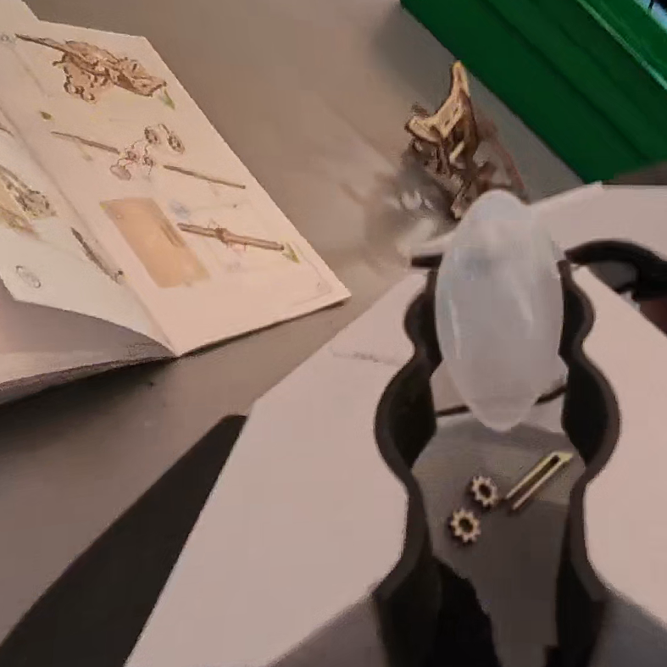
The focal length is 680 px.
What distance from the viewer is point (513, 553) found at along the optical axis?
26.6 cm

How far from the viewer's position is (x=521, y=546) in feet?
0.888

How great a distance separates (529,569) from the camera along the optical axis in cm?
26.4

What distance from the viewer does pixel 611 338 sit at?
10.1 cm

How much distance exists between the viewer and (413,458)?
0.111m

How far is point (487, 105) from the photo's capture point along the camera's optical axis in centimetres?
53.9

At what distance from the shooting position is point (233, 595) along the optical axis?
73 millimetres

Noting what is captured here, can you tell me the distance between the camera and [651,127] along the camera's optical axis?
0.487 metres

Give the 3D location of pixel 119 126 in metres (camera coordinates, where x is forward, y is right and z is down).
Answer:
(0.312, -0.079, -0.084)

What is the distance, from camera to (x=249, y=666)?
0.217ft
